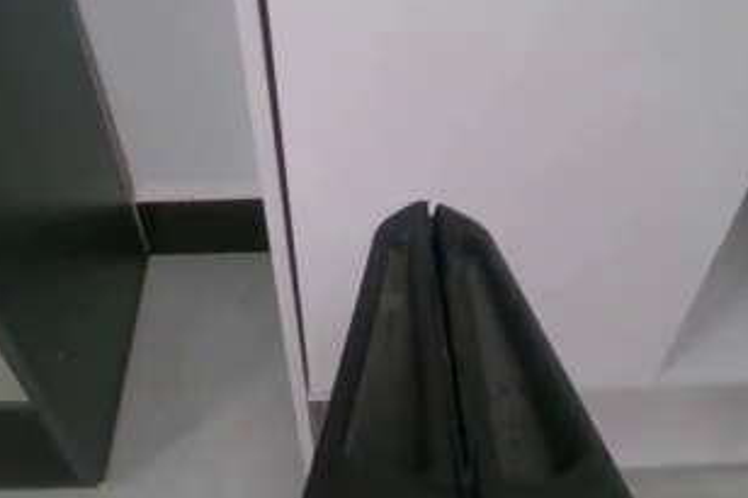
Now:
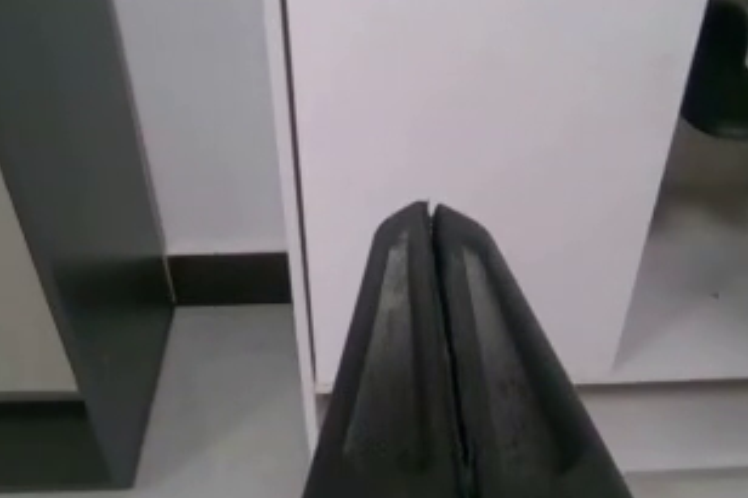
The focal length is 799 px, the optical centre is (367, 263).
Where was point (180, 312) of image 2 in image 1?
[155, 262]
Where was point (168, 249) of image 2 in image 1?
[137, 194]
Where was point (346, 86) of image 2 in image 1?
[350, 73]
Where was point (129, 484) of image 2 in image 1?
[99, 478]
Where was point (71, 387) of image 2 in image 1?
[22, 394]
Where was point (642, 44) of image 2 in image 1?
out of view
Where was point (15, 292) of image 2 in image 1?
out of view
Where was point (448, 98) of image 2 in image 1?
[488, 89]
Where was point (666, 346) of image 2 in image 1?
[720, 341]
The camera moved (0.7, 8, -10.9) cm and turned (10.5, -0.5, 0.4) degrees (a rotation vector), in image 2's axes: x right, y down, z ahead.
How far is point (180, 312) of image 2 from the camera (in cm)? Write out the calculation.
Match in image 1: (155, 262)
Lens distortion: small
Without the rotation = (155, 262) rotated by (-10.5, 0.5, -0.4) degrees = (159, 411)
Parallax in y = 411 − 312 = 99 px
Pixels from centre = 411 − 263 = 148 px
Depth = (focal length × move down − pixels from centre × move ahead) ÷ parallax = (799 × 8 − 148 × (-10.9)) ÷ 99 = (6392 − (-1613.2)) ÷ 99 = 8005.2 ÷ 99 = 80.9 cm
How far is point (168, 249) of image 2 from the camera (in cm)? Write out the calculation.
Match in image 1: (137, 194)
Lens distortion: small
Without the rotation = (137, 194) rotated by (-10.5, 0.5, -0.4) degrees = (144, 342)
Parallax in y = 342 − 249 = 93 px
Pixels from centre = 342 − 263 = 79 px
Depth = (focal length × move down − pixels from centre × move ahead) ÷ parallax = (799 × 8 − 79 × (-10.9)) ÷ 93 = (6392 − (-861.1)) ÷ 93 = 7253.1 ÷ 93 = 78.0 cm
